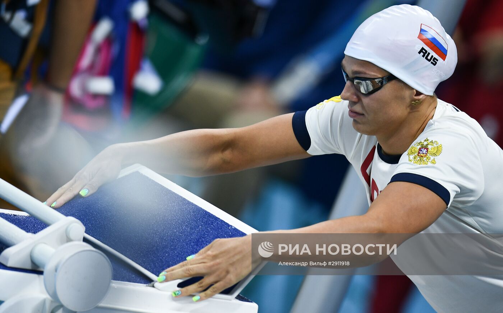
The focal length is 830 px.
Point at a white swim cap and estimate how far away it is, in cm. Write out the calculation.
Pixel: (406, 46)
Edge pixels: (358, 26), (455, 65)
Apparent size = sqrt((455 - 358)**2 + (65 - 26)**2) = 105 px
Actual size ~ 20.0 cm
Depth = focal length * actual size / apparent size = 830 * 20.0 / 105 = 158.1 cm
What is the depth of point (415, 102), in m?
1.645
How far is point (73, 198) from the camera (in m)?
1.629
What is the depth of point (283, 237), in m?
1.487
